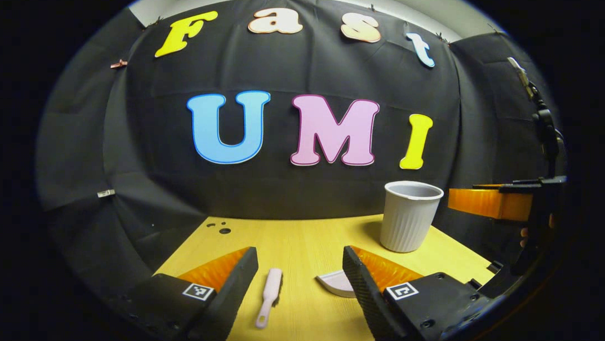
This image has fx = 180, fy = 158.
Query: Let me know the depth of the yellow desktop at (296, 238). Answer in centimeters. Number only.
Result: 70.1
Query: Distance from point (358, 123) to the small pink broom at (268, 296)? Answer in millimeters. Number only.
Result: 793
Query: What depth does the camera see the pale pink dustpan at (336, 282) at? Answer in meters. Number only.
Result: 0.410
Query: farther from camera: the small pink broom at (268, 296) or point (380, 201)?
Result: point (380, 201)
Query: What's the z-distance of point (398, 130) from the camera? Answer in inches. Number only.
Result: 30.0
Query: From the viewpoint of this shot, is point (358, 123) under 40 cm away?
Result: no
